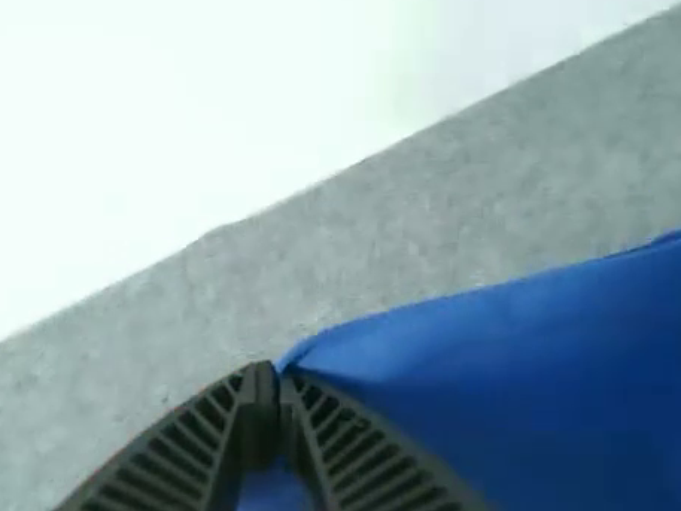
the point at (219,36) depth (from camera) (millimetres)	431
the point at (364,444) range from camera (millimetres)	105
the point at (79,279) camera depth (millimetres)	541
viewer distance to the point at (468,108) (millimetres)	508
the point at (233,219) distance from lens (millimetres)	536
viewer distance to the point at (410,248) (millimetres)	454
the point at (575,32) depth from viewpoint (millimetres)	493
